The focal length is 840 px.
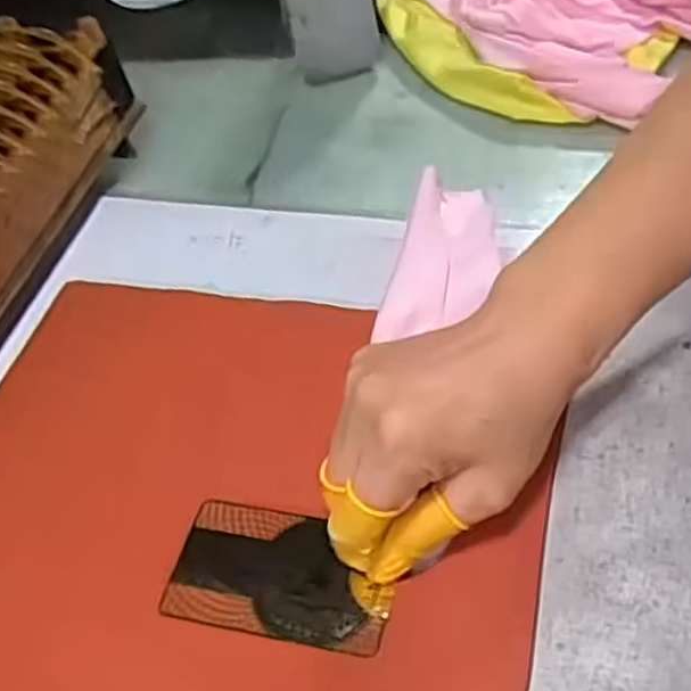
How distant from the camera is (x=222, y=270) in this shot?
450 millimetres

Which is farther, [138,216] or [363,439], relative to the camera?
[138,216]

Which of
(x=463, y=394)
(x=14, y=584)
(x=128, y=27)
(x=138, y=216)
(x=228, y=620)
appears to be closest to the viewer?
(x=463, y=394)

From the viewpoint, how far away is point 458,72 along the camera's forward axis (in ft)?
1.66

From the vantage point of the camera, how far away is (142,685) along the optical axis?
0.31m

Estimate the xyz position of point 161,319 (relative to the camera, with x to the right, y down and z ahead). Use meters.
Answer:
(-0.092, -0.014, 0.429)

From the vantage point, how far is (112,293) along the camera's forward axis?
442mm

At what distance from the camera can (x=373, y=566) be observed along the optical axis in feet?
1.00

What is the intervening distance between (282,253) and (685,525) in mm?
242

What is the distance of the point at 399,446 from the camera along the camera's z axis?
278 mm

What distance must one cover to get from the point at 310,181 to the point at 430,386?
0.780 ft

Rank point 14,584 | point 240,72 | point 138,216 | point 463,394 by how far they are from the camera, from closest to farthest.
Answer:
point 463,394, point 14,584, point 138,216, point 240,72

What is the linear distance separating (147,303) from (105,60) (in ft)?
0.54

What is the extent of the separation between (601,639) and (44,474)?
0.835 feet

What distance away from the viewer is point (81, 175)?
481mm

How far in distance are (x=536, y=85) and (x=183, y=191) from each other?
214 mm

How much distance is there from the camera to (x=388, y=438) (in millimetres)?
278

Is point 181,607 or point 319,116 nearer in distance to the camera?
point 181,607

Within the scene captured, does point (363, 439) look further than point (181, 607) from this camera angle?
No

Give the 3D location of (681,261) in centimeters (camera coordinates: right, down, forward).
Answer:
(12.6, -3.2, 30.6)

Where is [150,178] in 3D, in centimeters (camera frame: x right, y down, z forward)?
(-11.7, -10.2, 51.8)

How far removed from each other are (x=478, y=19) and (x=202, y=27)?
236 millimetres

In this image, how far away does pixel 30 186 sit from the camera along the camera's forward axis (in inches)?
17.44
